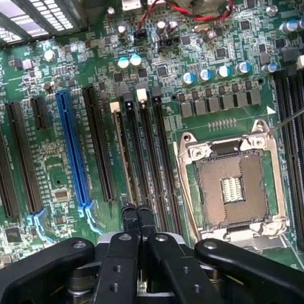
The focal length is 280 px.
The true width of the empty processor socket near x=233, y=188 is 4.9 cm.
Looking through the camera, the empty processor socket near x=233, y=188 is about 22.1 cm away.
